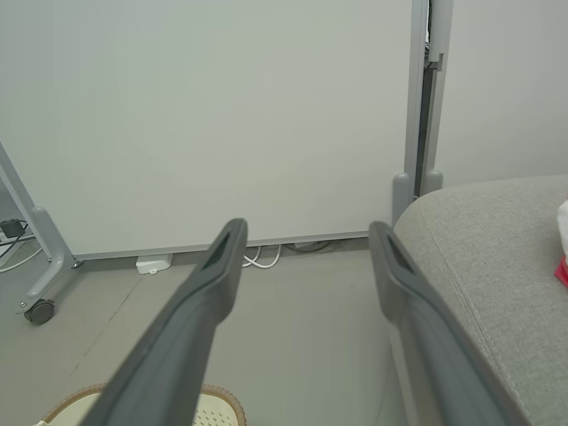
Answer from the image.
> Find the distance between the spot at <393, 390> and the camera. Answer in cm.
53.1
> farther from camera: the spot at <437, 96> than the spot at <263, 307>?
nope
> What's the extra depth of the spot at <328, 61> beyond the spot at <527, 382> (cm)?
42.8
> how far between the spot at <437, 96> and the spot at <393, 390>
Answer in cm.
59.7
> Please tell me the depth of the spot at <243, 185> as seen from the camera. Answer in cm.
78.5
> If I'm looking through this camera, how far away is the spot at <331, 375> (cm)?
58.0
